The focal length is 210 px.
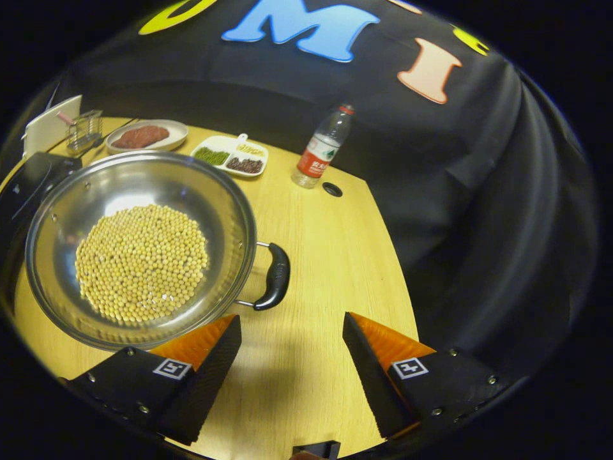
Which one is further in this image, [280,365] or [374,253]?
[374,253]

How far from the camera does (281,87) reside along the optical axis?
396mm

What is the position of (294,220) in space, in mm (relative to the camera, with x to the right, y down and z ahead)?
(-21, -19, 353)

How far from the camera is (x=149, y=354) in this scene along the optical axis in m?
0.058

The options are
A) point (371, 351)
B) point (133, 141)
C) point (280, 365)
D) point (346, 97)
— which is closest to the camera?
point (371, 351)

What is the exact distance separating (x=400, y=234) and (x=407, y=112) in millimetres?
469

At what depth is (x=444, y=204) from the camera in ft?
1.913

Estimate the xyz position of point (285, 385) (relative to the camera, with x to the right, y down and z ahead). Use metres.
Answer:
(-0.018, 0.183, 0.155)

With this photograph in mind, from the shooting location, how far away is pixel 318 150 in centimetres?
37.5

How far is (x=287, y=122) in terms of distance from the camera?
1.569 ft

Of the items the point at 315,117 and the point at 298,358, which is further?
the point at 315,117

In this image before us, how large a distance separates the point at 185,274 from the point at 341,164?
1.737 ft

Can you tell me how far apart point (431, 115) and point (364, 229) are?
0.440 meters

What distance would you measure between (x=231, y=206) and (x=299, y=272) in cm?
13.5

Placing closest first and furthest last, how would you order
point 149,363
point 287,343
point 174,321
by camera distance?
point 149,363
point 174,321
point 287,343

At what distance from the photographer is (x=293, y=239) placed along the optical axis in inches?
12.48

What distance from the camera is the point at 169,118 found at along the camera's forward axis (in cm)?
41.9

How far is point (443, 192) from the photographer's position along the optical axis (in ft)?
1.868

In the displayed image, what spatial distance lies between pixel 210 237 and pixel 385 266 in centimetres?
30.5

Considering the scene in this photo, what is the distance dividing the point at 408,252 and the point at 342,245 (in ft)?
1.586

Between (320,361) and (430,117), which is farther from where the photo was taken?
(430,117)

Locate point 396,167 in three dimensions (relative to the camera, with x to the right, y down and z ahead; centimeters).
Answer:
(28.0, -21.8, 56.3)

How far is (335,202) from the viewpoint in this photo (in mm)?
449
